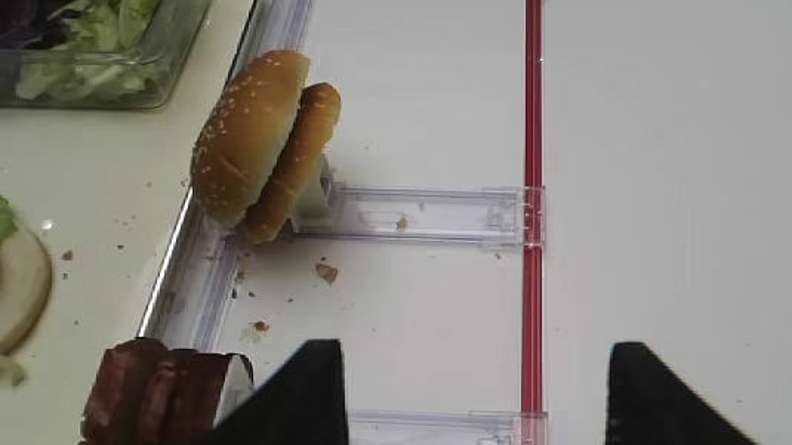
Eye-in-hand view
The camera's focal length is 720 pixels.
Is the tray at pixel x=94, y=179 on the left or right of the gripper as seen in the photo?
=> left
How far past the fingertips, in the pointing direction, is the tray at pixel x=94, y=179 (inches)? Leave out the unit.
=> 11.5
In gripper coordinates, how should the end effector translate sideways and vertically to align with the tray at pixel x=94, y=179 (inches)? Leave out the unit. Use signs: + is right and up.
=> -8.5, -2.7
